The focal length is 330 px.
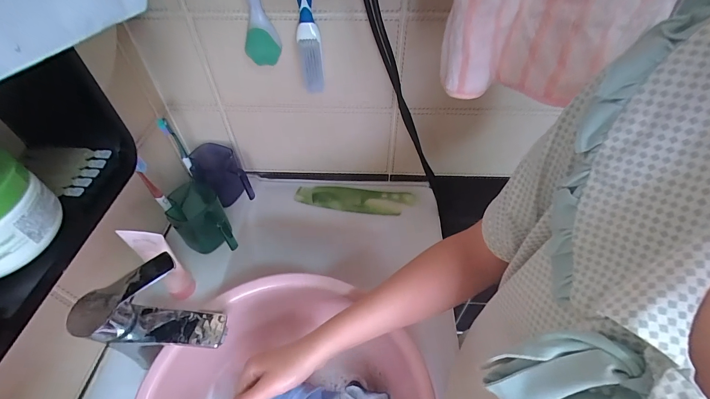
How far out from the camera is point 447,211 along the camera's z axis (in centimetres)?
76.5

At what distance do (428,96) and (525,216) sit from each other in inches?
13.00

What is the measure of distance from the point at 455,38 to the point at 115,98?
1.638ft

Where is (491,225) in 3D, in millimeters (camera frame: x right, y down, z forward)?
(132, 25, 319)

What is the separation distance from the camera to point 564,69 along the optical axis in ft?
0.920

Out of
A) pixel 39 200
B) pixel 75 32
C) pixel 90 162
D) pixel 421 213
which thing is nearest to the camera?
pixel 75 32

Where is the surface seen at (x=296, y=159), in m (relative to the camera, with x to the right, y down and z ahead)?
(-0.119, -0.080, 0.666)

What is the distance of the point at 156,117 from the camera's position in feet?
1.832

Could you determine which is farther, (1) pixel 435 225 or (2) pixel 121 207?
(1) pixel 435 225

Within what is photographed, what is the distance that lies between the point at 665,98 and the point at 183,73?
60.3 cm

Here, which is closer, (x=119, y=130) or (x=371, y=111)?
(x=119, y=130)

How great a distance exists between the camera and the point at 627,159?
18.4 centimetres

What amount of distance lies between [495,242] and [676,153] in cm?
16.3

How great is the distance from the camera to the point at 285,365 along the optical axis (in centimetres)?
35.2

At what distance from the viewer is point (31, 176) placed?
261 millimetres

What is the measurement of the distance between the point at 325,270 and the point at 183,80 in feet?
1.459

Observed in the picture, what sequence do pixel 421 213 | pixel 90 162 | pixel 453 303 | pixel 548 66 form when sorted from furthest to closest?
pixel 421 213 → pixel 453 303 → pixel 90 162 → pixel 548 66

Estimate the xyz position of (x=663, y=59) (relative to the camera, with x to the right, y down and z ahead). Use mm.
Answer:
(161, -73, 172)

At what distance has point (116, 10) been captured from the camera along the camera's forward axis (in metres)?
0.215

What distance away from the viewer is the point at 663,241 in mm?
170

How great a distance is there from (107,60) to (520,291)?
1.961 ft

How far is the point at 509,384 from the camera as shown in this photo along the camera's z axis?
0.694 ft

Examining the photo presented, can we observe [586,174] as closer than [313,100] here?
Yes
